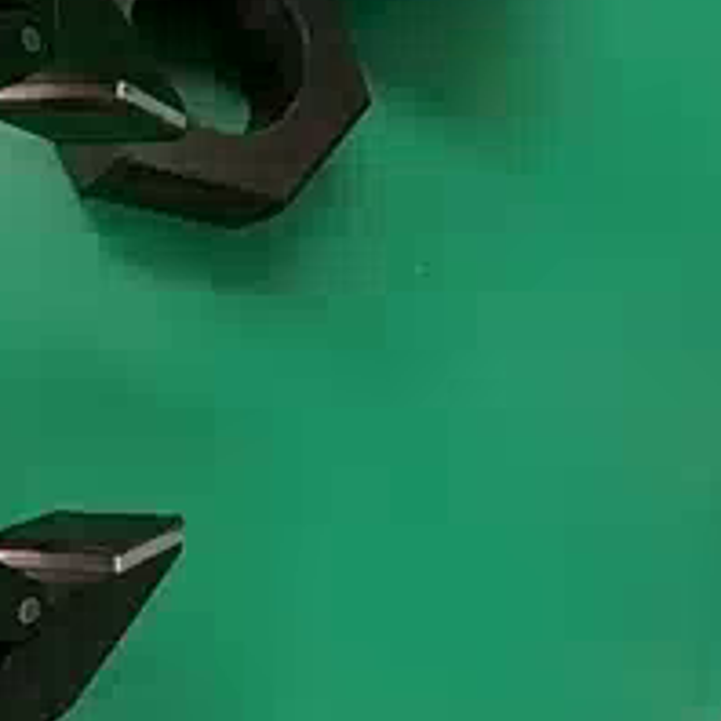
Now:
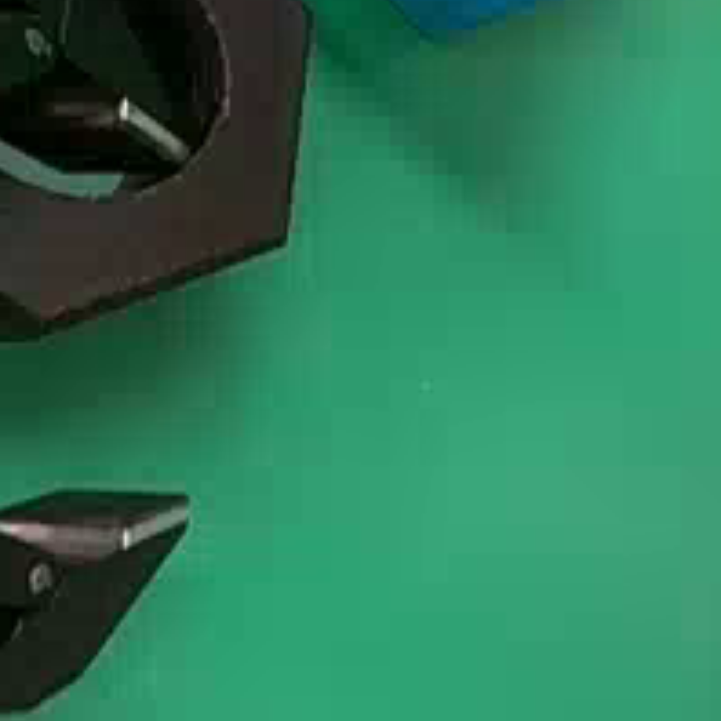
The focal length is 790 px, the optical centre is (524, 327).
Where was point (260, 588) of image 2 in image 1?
[309, 424]
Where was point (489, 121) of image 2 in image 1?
[452, 62]
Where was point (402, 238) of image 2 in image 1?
[388, 163]
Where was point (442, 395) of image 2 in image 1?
[434, 281]
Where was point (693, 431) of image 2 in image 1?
[668, 301]
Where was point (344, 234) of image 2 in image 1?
[341, 165]
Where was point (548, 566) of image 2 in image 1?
[540, 411]
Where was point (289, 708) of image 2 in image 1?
[341, 508]
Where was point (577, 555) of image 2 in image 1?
[565, 403]
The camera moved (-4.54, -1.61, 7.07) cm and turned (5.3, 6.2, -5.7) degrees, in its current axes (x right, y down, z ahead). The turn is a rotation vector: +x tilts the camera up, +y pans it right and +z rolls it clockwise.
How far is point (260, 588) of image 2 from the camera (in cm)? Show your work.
In image 1: (309, 424)
Lens distortion: small
Without the rotation = (309, 424) rotated by (-5.3, -6.2, 5.7) degrees = (197, 477)
Disparity in y = 477 − 588 = -111 px
Pixels from centre = 477 − 327 = 150 px
Depth = (focal length × move down − pixels from centre × move ahead) / disparity = (790 × (-1.61) − 150 × 7.07) / (-111) = (-1271.9 − 1060.5) / (-111) = -2332.4 / (-111) = 21.0 cm
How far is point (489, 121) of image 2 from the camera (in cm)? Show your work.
In image 1: (452, 62)
Lens distortion: small
Without the rotation = (452, 62) rotated by (-5.3, -6.2, 5.7) degrees = (391, 128)
Disparity in x = 391 − 489 = -98 px
Pixels from centre = 391 − 524 = -133 px
Depth = (focal length × move right − pixels from centre × move ahead) / disparity = (790 × (-4.54) − (-133) × 7.07) / (-98) = (-3586.6 − (-940.31)) / (-98) = -2646.29 / (-98) = 27.0 cm
